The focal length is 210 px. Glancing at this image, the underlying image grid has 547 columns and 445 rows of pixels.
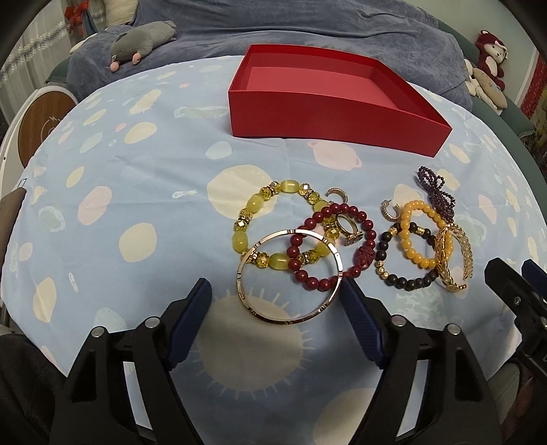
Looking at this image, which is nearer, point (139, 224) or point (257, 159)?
point (139, 224)

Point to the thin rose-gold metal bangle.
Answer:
(289, 276)

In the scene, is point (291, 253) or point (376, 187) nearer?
point (291, 253)

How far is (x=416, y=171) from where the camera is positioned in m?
0.179

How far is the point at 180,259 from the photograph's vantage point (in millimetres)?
126

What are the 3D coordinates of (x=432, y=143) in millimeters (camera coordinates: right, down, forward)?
(180, -90, 177)

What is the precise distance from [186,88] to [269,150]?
21.6 cm

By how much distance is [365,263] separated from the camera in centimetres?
12.5

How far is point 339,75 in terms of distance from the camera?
0.996 feet

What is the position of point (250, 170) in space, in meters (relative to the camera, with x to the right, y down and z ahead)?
(-0.019, -0.042, 0.166)

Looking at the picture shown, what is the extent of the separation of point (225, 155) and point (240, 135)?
0.096ft

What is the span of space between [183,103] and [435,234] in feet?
1.062

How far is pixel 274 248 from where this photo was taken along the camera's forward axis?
0.134 m

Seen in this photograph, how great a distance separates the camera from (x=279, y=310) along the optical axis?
113mm

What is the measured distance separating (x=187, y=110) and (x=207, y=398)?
0.890 ft

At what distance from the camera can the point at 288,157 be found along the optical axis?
0.174 metres

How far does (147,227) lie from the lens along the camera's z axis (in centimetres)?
13.7
